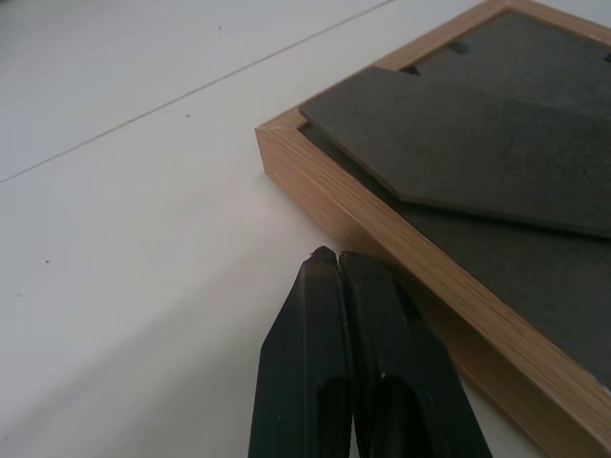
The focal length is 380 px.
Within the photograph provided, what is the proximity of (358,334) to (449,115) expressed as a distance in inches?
2.79

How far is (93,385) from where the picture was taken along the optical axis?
101 millimetres

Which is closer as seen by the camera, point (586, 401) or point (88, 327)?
point (586, 401)

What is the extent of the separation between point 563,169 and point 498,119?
2.1cm

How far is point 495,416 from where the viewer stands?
0.088 metres

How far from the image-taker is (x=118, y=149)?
153mm

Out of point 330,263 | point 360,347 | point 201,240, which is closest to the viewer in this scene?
point 360,347

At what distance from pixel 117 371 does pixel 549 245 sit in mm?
114

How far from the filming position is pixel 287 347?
6.2 cm

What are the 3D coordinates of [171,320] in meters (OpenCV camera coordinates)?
(-0.039, 0.026, 0.109)

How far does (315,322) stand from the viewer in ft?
0.210

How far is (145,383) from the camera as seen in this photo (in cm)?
10.0

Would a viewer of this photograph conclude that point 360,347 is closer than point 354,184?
Yes

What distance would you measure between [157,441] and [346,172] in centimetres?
8.3

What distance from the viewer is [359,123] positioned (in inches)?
4.07

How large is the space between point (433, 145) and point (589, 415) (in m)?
0.065

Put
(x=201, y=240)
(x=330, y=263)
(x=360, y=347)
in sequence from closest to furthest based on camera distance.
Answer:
(x=360, y=347)
(x=330, y=263)
(x=201, y=240)

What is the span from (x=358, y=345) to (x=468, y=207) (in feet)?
0.150

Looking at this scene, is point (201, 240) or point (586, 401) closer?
point (586, 401)

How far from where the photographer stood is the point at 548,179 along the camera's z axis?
3.58 inches

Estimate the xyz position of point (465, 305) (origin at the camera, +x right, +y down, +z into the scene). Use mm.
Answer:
(33, 16, 77)

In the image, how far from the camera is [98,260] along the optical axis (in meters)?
0.122

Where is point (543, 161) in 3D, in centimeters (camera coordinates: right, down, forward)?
(6.0, -1.7, 9.4)
